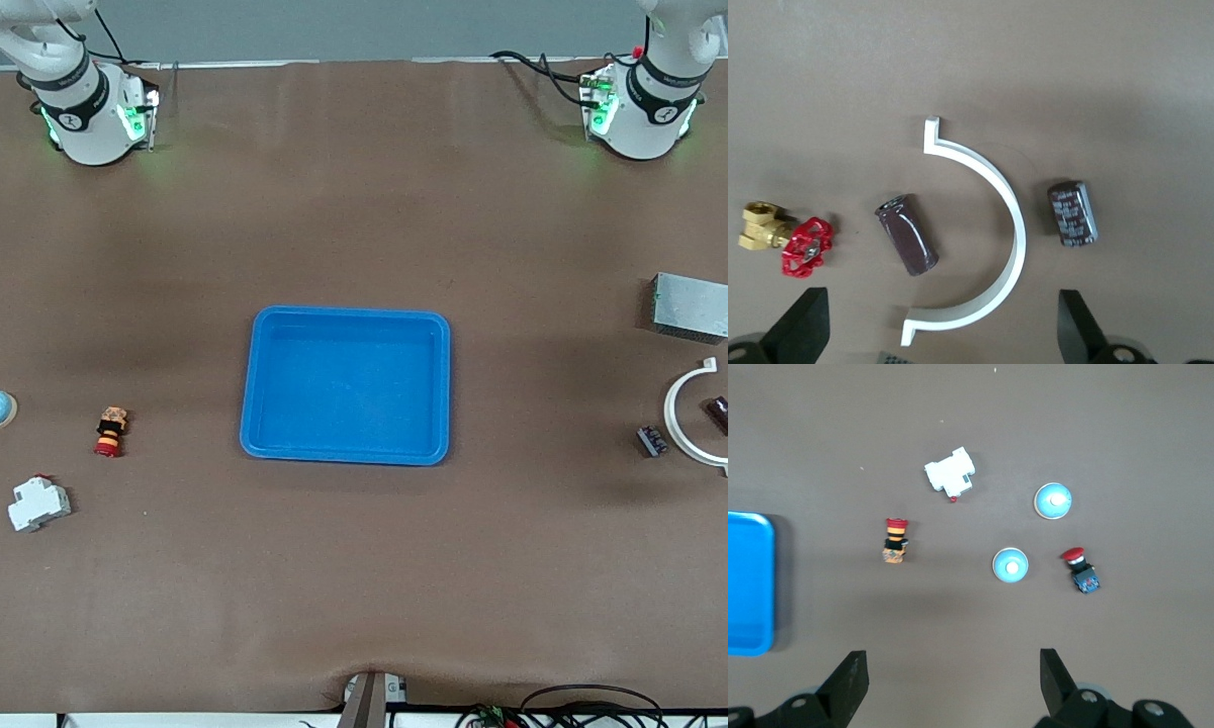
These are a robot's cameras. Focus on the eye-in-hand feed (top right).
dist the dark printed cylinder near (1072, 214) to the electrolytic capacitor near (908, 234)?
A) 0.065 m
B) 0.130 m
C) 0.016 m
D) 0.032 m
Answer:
B
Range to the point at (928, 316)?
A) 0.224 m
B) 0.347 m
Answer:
B
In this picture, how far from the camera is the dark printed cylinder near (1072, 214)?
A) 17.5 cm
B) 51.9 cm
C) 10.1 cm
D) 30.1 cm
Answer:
D
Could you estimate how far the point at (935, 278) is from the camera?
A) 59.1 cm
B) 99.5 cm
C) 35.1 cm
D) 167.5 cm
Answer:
C
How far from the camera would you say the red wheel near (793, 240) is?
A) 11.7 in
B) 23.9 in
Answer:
A
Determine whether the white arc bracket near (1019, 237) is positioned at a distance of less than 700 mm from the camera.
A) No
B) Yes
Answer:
B
